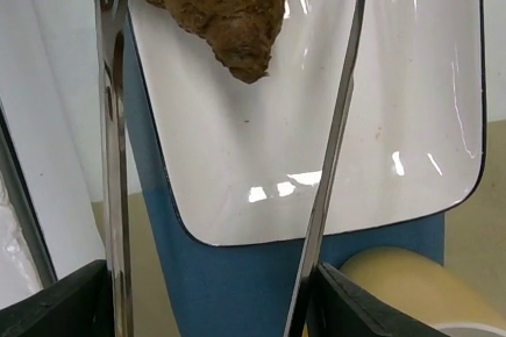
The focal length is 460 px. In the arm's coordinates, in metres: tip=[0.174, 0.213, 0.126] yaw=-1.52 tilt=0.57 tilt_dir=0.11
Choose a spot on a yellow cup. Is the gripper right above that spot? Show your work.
Yellow cup: at (407, 280)
Spot straight below the gripper: (223, 196)
Error right in the picture ≈ 0.085 m
Error up in the picture ≈ -0.027 m
Picture right, in the arm's axes = (cos(yaw), sin(yaw)) = (cos(-1.52), sin(-1.52)) = (0.051, -0.999)
Picture up, in the arm's axes = (-sin(yaw), cos(yaw)) = (0.999, 0.051)
Move = error right × picture right + error up × picture up = 0.085 × (0.051, -0.999) + (-0.027) × (0.999, 0.051) = (-0.023, -0.086) m
Goal = tip + move = (0.174, 0.213) + (-0.023, -0.086) = (0.151, 0.127) m
Length of the move = √((-0.023)² + (-0.086)²) = 0.089 m
Lined up (within 0.02 m)? 0.089 ≥ 0.02, so no
